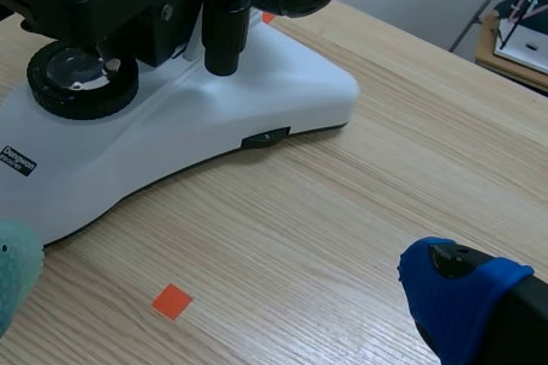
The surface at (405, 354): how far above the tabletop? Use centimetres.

Its height is 0.0 centimeters.

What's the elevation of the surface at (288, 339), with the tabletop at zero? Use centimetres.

It's 0.0 centimeters up.

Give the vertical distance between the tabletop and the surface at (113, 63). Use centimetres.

It's 9.3 centimeters up.

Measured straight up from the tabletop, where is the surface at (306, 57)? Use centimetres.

It's 5.1 centimeters up.

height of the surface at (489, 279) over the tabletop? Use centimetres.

Its height is 21.3 centimeters.

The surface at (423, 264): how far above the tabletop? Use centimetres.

Its height is 19.8 centimeters.

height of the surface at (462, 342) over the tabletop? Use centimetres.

Its height is 20.0 centimeters.

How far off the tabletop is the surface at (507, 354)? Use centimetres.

Its height is 20.9 centimeters.

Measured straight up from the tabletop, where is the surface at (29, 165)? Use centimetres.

Its height is 5.7 centimeters.

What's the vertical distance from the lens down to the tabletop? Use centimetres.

The camera is at 28.4 centimeters.

